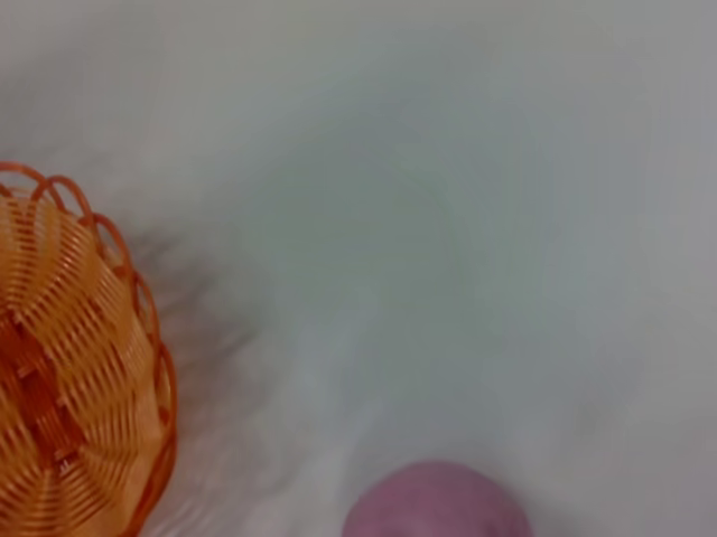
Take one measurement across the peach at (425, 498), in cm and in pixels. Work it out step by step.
Physical size ≈ 5.6 cm
Edges: (359, 498), (514, 498)
Size in pixels = 514 − 359 = 155 px
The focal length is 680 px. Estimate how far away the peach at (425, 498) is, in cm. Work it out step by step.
Depth = focal length × physical size / size in pixels = 680 × 5.6 / 155 = 24.6 cm
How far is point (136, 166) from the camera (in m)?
0.328
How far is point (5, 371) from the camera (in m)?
0.281
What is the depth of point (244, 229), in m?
0.308
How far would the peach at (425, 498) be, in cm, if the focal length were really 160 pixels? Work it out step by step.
Depth = focal length × physical size / size in pixels = 160 × 5.6 / 155 = 5.8 cm
